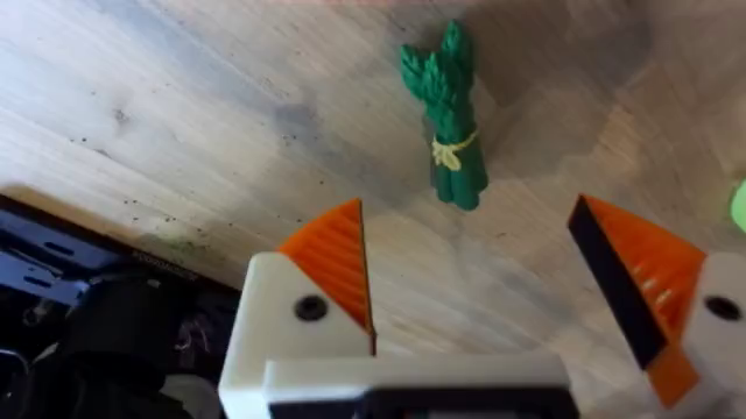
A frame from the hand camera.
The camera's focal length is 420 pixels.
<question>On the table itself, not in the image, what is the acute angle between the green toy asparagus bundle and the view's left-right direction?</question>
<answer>71°.</answer>
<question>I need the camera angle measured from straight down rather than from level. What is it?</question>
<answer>37°.</answer>
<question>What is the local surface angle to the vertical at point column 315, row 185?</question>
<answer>90°.</answer>
